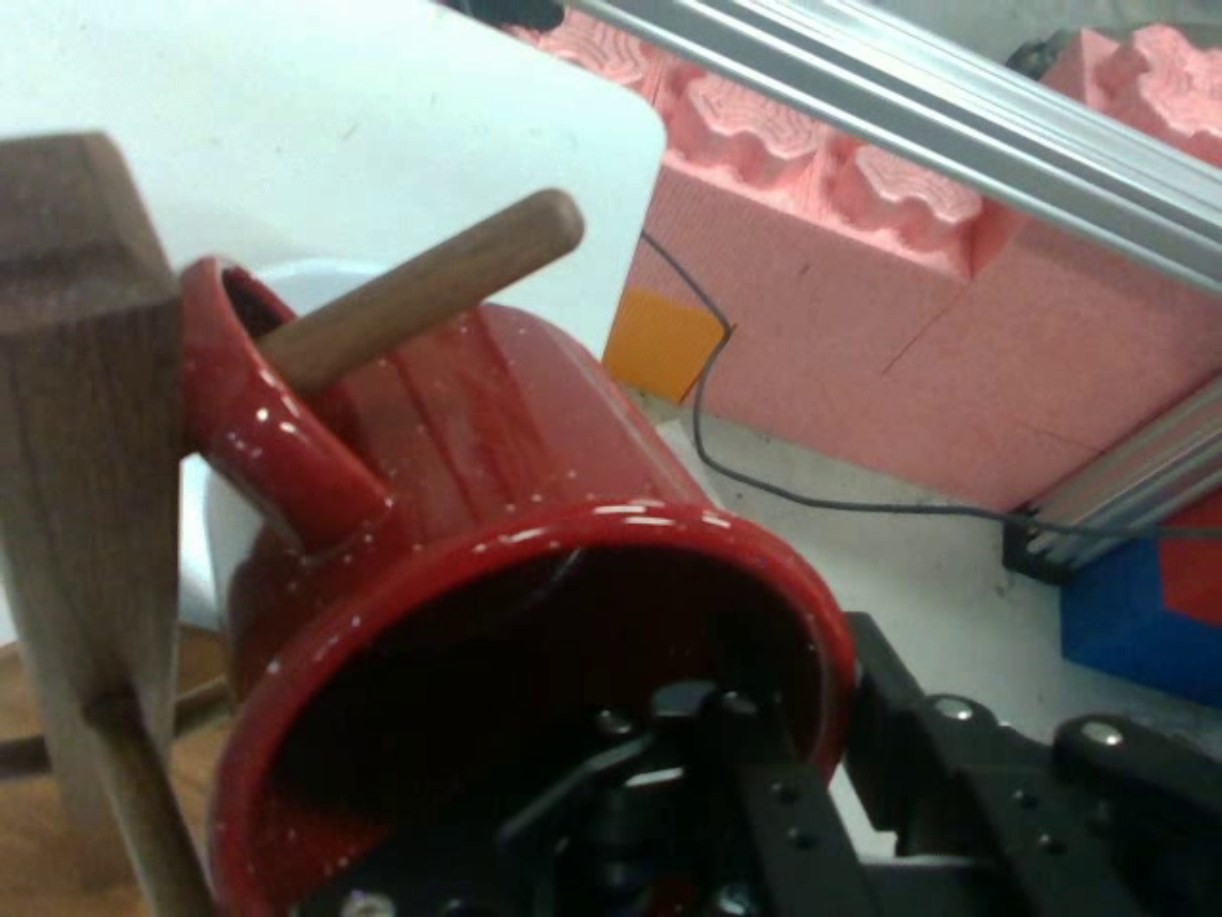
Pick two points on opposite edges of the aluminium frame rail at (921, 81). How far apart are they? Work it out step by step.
Physical size ≈ 8.1 cm
Endpoints: (891, 149), (941, 38)
Size in pixels = √((941 − 891)² + (149 − 38)²) = 122 px
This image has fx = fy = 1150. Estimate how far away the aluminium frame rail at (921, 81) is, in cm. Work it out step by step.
Distance = focal length × physical size ÷ size in pixels = 1150 × 8.1 ÷ 122 = 76.4 cm
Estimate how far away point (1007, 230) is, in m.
0.952
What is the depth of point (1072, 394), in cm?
109.4
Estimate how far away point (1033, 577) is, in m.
1.272
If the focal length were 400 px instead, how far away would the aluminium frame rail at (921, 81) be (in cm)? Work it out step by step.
Distance = focal length × physical size ÷ size in pixels = 400 × 8.1 ÷ 122 = 26.6 cm
